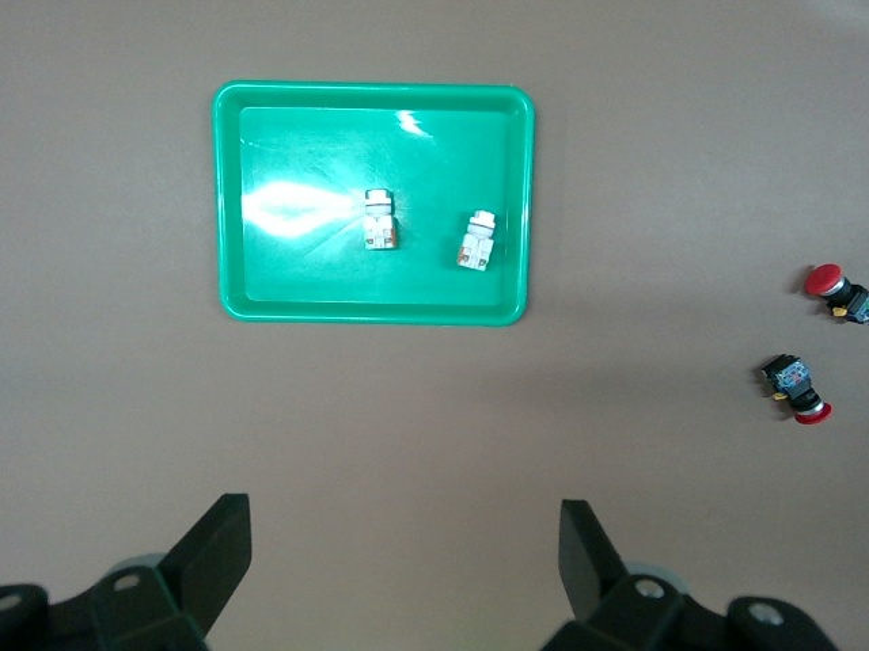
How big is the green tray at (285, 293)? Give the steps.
Actual size ~ 34.1 cm
Edges: (215, 200), (532, 207)
Size in the image = sqrt((532 - 215)**2 + (207 - 200)**2) = 317 px
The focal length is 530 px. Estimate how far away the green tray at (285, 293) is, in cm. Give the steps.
Depth = focal length * actual size / size in the image = 530 * 34.1 / 317 = 57.0 cm
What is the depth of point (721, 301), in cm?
60.7
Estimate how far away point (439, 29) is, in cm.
55.5
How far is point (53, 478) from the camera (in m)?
0.632
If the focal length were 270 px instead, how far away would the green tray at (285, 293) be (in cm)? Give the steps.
Depth = focal length * actual size / size in the image = 270 * 34.1 / 317 = 29.0 cm
